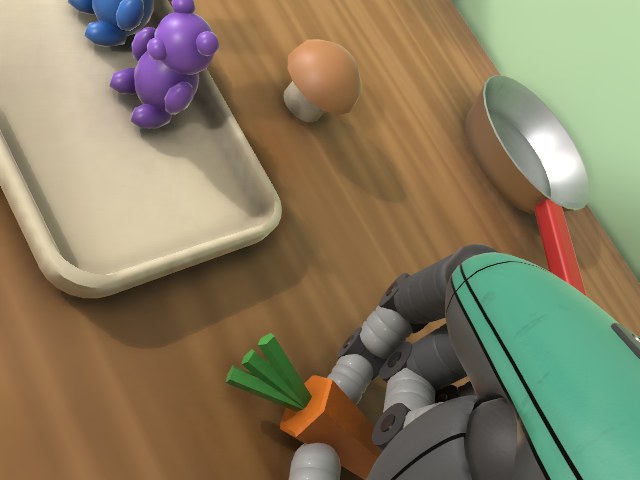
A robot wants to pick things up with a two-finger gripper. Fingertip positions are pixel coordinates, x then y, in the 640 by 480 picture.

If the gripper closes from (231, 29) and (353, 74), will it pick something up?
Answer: No

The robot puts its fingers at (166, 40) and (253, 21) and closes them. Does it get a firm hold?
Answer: No

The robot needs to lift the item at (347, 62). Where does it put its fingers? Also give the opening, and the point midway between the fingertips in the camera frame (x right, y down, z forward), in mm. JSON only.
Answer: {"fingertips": [[258, 56], [351, 142]], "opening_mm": 61, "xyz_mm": [-7, -68, 252]}

